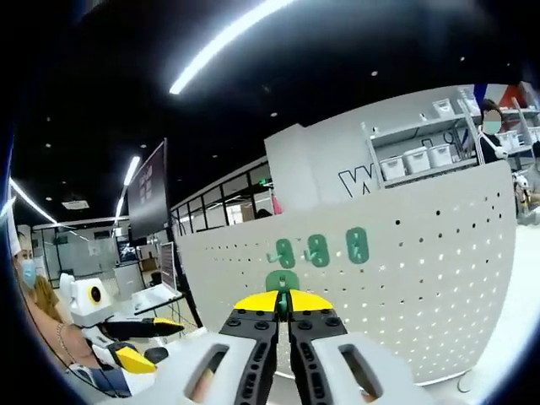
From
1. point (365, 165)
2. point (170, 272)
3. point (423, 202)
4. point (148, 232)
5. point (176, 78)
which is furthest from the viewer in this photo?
point (365, 165)

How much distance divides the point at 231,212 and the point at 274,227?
445.2cm

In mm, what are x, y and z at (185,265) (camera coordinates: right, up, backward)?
(-275, -168, -444)

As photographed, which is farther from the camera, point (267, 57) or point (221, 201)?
point (221, 201)

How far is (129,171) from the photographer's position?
7.991 ft

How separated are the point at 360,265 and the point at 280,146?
2.954m

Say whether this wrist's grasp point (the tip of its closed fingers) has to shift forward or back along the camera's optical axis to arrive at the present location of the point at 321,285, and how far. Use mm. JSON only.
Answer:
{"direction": "forward", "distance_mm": 96}

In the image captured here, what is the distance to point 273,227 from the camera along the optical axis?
10.21 inches

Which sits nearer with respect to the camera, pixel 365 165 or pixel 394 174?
pixel 394 174

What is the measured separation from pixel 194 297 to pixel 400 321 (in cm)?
51.3

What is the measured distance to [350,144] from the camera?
8.153 feet

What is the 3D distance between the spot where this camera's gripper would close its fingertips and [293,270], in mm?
124

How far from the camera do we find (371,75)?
5.614 ft

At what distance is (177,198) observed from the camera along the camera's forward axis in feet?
16.936

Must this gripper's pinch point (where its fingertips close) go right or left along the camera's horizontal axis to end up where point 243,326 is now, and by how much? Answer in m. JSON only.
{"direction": "left", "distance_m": 0.027}

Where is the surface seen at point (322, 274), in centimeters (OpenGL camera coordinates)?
(5.7, -9.0, -22.2)

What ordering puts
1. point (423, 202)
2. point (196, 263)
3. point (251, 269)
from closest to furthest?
point (423, 202) < point (251, 269) < point (196, 263)

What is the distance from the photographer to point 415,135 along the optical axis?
69.37 inches

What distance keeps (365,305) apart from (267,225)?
182 millimetres

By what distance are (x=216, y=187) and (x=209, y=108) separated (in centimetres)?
290.0

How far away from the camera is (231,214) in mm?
4529

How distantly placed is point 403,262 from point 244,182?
4279 millimetres

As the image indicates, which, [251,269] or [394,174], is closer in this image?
[251,269]

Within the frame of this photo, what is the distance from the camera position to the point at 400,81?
1687 mm

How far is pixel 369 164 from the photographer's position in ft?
7.718

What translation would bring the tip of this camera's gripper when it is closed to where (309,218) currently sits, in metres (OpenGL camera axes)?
(0.026, 0.042, -0.100)

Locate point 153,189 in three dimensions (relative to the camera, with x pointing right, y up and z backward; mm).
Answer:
(-534, 76, -614)
